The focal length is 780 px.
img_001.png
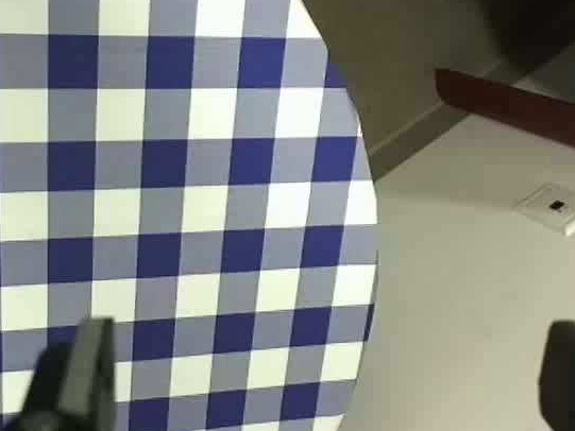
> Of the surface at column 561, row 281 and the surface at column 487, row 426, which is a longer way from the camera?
the surface at column 561, row 281
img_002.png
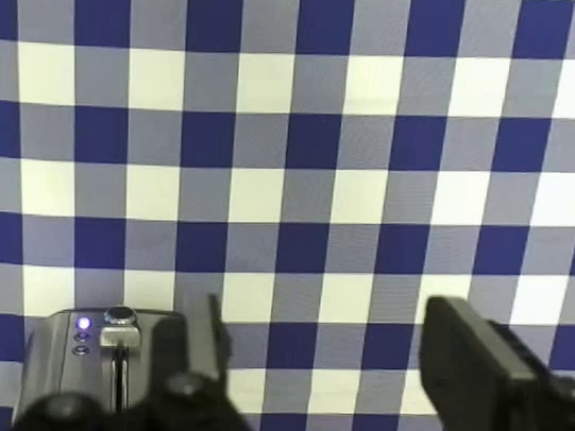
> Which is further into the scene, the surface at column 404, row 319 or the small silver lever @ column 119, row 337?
the surface at column 404, row 319
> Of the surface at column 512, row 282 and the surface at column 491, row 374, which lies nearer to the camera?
the surface at column 491, row 374
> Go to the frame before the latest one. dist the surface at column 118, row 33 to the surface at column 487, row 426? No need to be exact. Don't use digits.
sixty-two centimetres
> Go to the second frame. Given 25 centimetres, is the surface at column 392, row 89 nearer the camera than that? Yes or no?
no
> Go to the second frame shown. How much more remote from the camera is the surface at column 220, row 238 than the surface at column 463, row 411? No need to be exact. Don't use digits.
forty-six centimetres
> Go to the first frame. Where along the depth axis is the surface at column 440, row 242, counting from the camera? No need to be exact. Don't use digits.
one hundred twenty-six centimetres
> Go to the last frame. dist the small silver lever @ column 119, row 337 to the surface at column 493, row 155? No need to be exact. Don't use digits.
thirty-two centimetres
